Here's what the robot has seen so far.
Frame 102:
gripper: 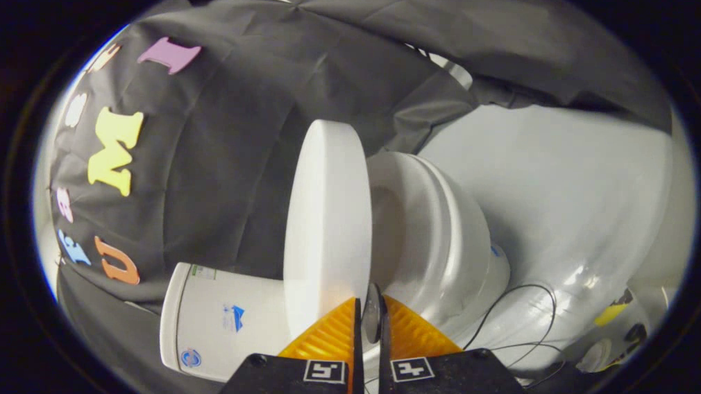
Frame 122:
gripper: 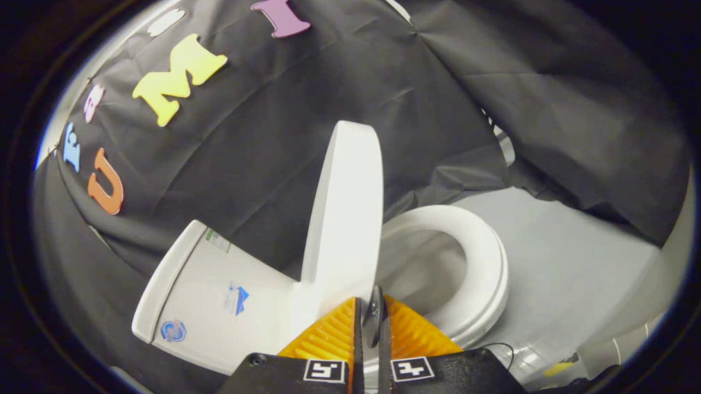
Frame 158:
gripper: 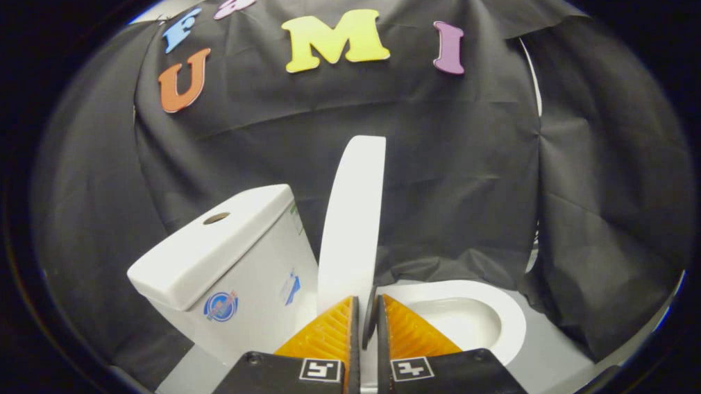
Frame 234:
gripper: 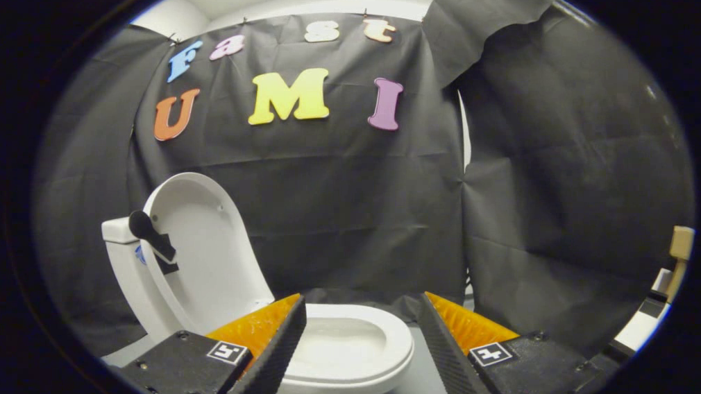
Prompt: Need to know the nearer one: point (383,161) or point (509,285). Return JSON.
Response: {"value": "point (509,285)"}

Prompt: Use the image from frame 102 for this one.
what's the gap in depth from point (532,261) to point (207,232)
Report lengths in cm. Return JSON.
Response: {"value_cm": 52.7}

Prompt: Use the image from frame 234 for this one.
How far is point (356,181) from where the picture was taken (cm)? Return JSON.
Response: {"value_cm": 104.3}

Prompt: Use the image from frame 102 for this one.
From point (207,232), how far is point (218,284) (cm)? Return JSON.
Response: {"value_cm": 54.8}

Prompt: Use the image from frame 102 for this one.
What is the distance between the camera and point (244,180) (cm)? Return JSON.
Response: {"value_cm": 88.5}

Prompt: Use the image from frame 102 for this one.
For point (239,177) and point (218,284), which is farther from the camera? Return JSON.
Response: {"value": "point (239,177)"}

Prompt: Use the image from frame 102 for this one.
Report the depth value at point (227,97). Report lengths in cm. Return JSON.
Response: {"value_cm": 68.5}

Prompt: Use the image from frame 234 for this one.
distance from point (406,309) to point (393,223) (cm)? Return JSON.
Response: {"value_cm": 56.1}

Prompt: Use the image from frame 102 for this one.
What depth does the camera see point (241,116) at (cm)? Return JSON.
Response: {"value_cm": 75.5}

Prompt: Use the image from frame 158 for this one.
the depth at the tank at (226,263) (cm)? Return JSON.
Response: {"value_cm": 23.7}

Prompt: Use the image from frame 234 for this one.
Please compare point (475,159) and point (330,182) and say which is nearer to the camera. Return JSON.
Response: {"value": "point (475,159)"}

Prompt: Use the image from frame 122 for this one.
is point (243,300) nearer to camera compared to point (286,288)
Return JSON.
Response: {"value": true}

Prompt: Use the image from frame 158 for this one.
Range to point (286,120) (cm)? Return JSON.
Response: {"value_cm": 80.7}

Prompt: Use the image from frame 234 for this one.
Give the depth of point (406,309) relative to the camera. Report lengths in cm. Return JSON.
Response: {"value_cm": 104.6}

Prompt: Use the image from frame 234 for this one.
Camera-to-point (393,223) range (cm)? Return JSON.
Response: {"value_cm": 108.0}

